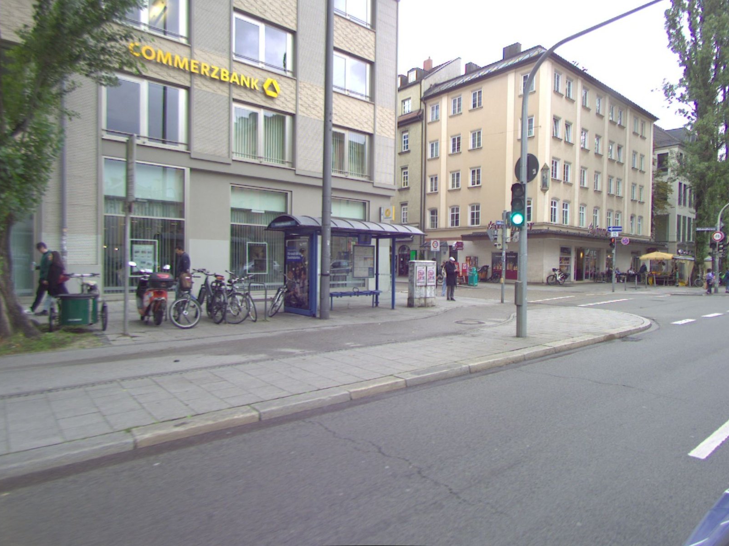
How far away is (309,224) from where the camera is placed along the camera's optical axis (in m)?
11.5

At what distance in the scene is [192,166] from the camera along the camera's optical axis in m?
16.4

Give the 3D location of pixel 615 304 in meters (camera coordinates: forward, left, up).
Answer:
(17.97, -10.12, -1.21)

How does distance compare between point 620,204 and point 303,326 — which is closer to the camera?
point 303,326

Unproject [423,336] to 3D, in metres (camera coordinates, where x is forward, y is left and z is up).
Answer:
(9.13, -1.20, -1.24)

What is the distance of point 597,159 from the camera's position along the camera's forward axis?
36.6 metres

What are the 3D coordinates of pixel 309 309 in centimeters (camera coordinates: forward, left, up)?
(1199, 144, -92)

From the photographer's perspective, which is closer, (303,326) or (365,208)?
(303,326)

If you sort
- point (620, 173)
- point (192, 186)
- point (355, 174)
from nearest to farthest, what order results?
point (192, 186)
point (355, 174)
point (620, 173)

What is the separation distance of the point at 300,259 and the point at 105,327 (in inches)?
196

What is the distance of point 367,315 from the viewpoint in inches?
492

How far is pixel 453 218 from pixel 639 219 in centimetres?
1899

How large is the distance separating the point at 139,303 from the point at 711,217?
37939 mm

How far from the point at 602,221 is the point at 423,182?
15.6 meters

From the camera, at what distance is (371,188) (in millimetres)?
21612

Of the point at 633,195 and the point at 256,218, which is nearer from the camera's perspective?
the point at 256,218

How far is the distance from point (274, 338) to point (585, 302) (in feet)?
48.2

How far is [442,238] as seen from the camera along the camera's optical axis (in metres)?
39.2

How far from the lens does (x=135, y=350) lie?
7341 millimetres

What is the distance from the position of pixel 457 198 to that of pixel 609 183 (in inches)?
520

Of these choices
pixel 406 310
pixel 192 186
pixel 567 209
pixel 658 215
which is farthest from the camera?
pixel 658 215

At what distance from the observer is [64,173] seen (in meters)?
13.9

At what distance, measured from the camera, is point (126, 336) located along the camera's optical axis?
8.19 metres
